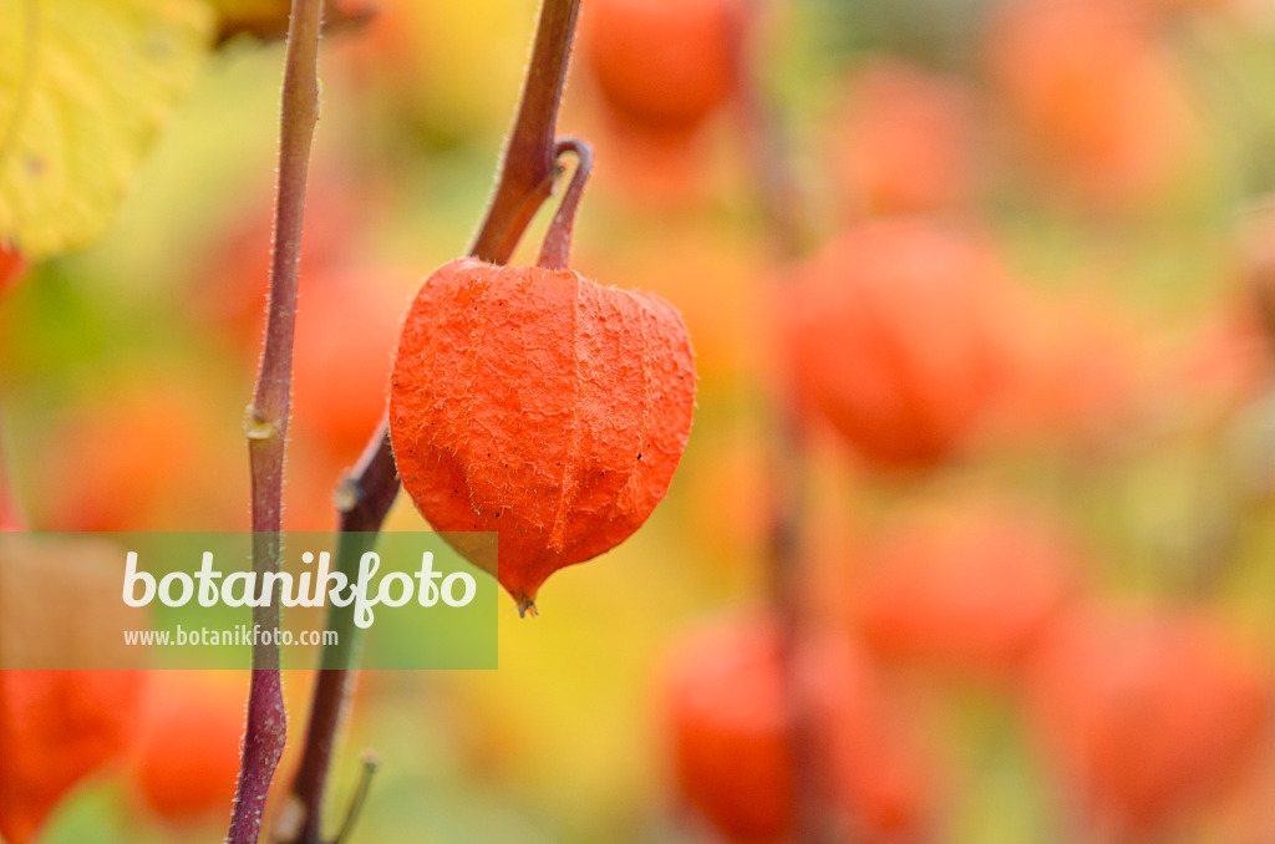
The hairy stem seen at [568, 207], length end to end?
Approximately 2.0 cm.
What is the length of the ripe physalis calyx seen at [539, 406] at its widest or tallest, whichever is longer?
Approximately 6.7 cm.
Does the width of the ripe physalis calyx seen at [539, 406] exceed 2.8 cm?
Yes.
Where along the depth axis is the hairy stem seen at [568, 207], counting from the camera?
Approximately 28.6 cm.
